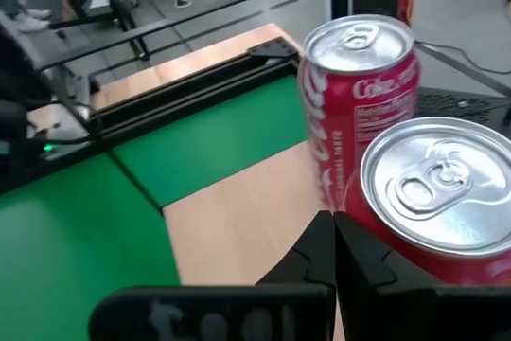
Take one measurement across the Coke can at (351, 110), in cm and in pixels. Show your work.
Real size ≈ 5.8 cm
Opposite edges: (307, 119), (416, 99)
Size in pixels = √((416 − 307)² + (119 − 99)²) = 111 px
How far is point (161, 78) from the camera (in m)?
0.482
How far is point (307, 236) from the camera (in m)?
0.083
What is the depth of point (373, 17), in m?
0.165
